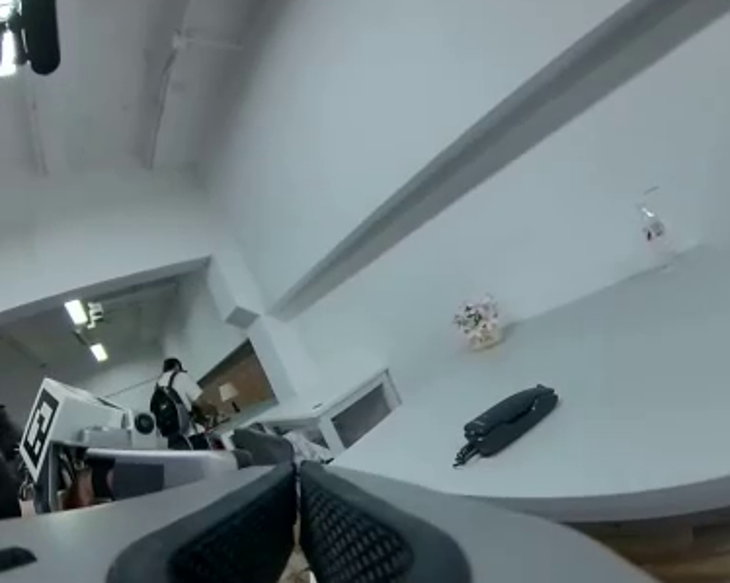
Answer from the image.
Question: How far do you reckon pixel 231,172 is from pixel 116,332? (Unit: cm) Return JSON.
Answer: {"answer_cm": 434}

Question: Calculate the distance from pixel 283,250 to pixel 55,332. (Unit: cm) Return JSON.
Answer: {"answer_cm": 466}

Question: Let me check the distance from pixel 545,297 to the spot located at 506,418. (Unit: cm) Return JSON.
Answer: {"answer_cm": 83}

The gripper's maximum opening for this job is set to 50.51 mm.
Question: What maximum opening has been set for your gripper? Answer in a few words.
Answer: 50.51 mm

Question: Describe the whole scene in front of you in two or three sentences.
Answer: I see a tilted view of a mostly white room, with a pale tabletop in front of me holding a dark elongated object and a small flower arrangement near the wall. In the background, a person wearing a backpack stands in an area with ceiling lights and a lamp. A white box-like object with a black-and-white marker is on the left.

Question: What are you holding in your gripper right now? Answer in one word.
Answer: Nothing

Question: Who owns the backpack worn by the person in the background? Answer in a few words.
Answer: Can't tell from the photo.

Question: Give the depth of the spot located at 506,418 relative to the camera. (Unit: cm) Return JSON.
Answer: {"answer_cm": 47}

